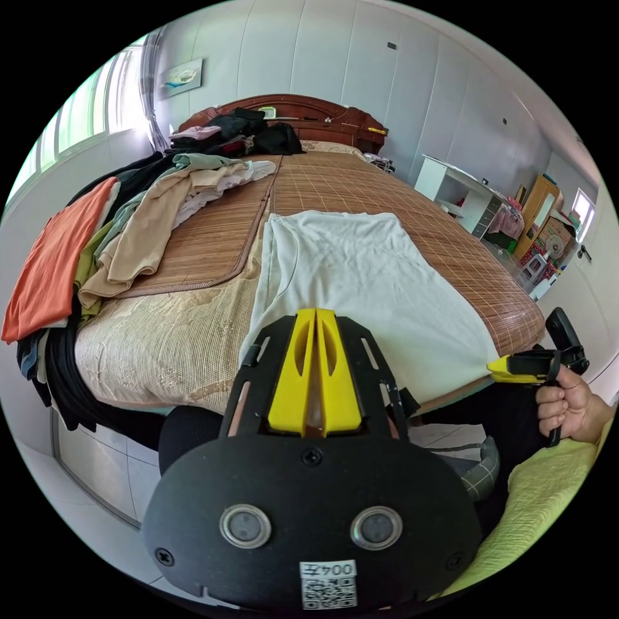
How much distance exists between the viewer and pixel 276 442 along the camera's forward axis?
0.165 ft

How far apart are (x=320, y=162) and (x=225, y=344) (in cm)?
159.0

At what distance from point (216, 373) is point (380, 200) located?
2.819 feet

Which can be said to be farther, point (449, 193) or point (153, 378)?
point (449, 193)

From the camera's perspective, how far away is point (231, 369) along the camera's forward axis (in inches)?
7.22

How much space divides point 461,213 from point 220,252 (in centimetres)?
366.2

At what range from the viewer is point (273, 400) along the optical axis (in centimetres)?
6.9

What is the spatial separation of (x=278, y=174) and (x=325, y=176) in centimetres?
25.5

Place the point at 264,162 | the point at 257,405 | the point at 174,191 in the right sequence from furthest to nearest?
the point at 264,162 > the point at 174,191 > the point at 257,405

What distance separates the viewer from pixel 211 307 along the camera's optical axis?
0.767ft

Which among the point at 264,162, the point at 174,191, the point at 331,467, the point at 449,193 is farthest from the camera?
the point at 449,193

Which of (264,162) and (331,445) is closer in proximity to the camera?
(331,445)

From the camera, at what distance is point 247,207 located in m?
0.513

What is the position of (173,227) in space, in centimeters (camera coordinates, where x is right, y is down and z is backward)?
(-42.1, -26.9, -42.6)

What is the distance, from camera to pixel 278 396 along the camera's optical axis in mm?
70

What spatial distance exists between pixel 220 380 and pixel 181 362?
0.053 m

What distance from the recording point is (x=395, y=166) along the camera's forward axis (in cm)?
208.1

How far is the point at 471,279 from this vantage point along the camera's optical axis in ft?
1.318

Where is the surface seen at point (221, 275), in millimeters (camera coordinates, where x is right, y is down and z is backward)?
(-163, -73, -306)

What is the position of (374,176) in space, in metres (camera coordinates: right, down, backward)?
(0.452, -0.983, -1.030)

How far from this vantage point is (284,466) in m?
0.043

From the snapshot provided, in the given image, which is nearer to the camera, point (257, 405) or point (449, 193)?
point (257, 405)

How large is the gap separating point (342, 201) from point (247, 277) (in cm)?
52.2
